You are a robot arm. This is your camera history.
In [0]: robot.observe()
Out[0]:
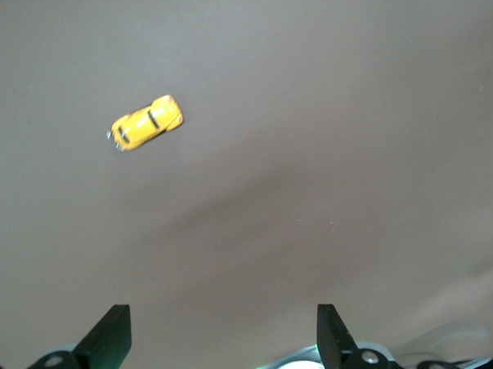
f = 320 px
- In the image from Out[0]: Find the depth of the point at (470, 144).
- 571 mm
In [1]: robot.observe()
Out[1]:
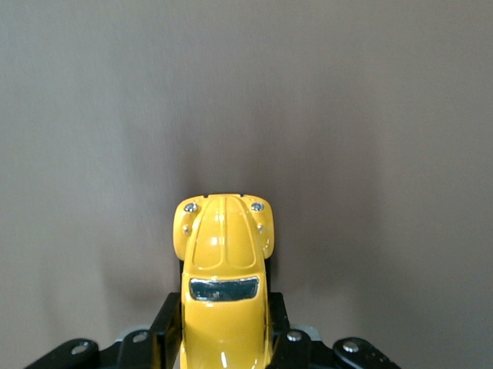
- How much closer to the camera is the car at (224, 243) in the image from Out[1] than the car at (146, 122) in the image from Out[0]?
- 320 mm
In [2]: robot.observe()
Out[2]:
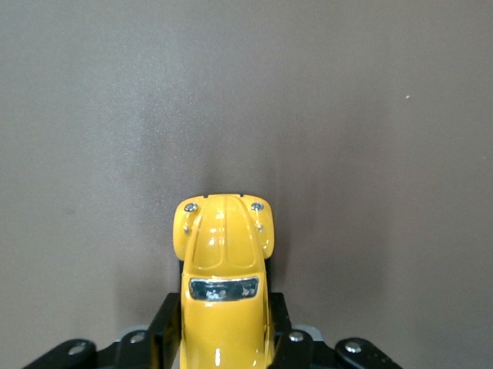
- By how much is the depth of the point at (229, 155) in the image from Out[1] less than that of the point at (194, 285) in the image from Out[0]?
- 413 mm
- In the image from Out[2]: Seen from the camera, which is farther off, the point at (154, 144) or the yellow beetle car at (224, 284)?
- The point at (154, 144)
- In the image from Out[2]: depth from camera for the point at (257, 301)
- 137 mm
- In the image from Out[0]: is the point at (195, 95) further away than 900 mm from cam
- No
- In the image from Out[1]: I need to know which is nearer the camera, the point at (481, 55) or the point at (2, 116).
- The point at (2, 116)
